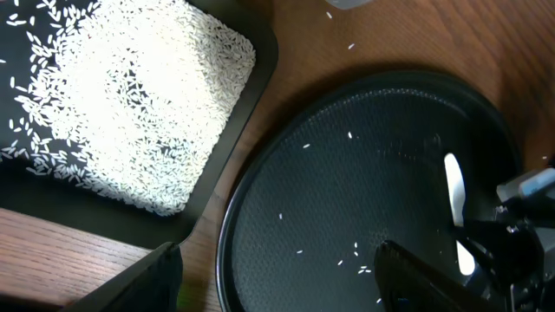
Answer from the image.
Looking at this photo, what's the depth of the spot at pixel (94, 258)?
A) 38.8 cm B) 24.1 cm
B) 24.1 cm
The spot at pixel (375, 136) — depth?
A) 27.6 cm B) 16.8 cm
A) 27.6 cm
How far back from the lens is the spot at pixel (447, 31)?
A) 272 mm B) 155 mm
A) 272 mm
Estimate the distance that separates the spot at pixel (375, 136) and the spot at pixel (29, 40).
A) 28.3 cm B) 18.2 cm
A) 28.3 cm
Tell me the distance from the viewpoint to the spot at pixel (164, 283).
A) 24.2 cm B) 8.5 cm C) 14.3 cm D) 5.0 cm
B) 8.5 cm
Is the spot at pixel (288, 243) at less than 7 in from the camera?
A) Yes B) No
B) No
